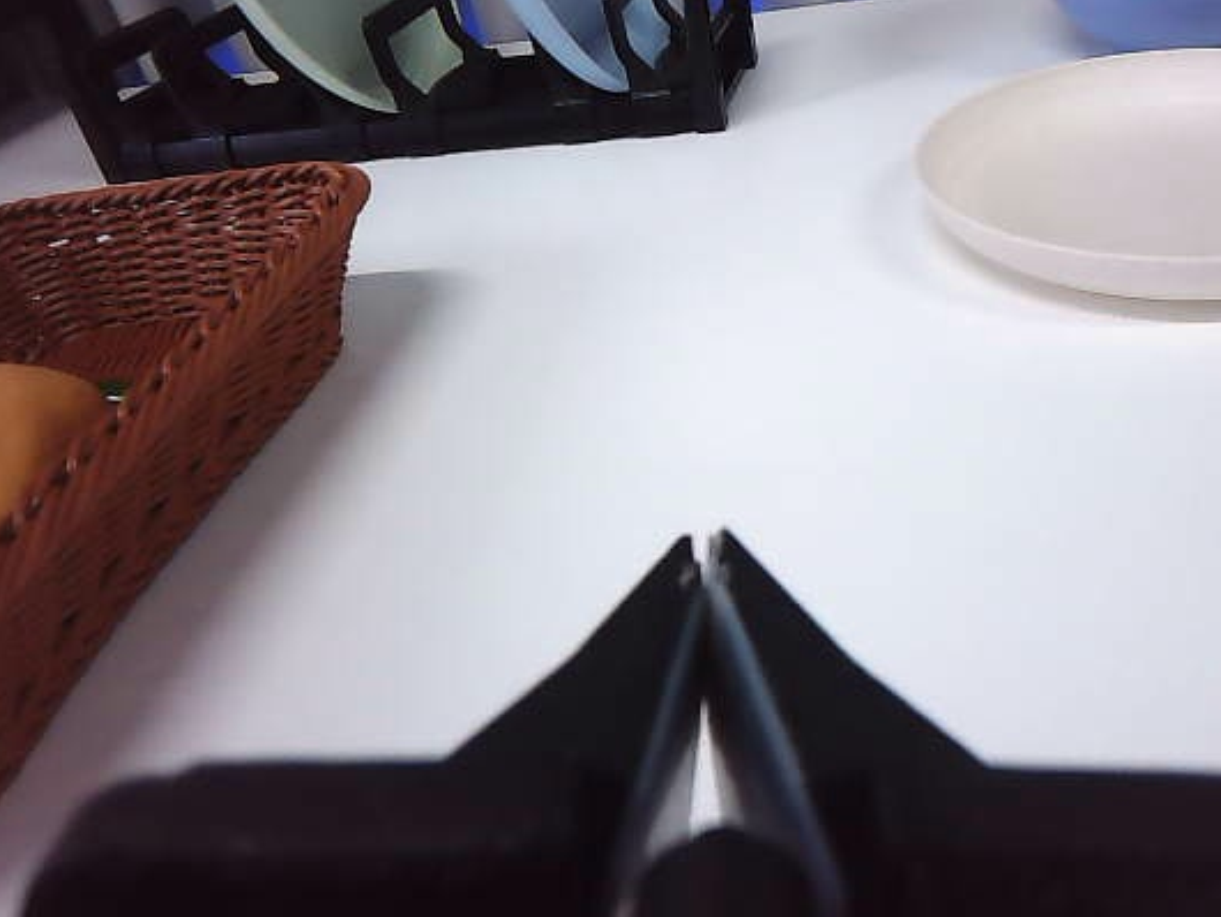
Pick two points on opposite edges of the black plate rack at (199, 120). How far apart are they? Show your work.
Actual size ≈ 41.1 cm
Edge pixels: (80, 120), (751, 27)
Size in pixels = sqrt((751 - 80)^2 + (120 - 27)^2) = 677 px
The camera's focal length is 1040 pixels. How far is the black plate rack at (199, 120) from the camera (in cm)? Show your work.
Distance from the camera = focal length * actual size / size in pixels = 1040 * 41.1 / 677 = 63.1 cm
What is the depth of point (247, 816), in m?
0.054
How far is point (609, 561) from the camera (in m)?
0.294
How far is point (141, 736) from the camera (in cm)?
26.7
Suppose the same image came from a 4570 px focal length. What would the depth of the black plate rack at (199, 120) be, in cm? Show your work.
Distance from the camera = focal length * actual size / size in pixels = 4570 * 41.1 / 677 = 277.4 cm
